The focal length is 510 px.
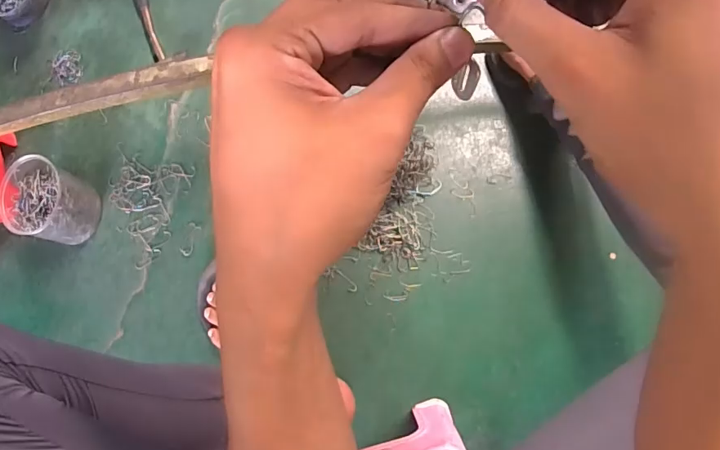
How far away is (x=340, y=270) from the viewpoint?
677 millimetres

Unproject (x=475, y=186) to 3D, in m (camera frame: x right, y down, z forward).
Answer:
(0.168, -0.056, 0.717)

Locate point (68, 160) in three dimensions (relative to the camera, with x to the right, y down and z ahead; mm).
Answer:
(-448, -97, 675)

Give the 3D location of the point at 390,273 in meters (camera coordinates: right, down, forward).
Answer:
(0.041, 0.066, 0.685)

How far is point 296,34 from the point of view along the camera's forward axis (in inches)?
6.55

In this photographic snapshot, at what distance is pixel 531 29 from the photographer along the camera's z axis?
0.146 meters

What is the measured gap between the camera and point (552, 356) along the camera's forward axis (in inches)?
27.35

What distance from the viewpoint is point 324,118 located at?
0.170 m

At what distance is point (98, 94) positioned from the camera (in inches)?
21.13

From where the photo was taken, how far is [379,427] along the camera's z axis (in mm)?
661

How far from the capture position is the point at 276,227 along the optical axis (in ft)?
0.570

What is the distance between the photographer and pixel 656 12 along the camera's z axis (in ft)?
0.394
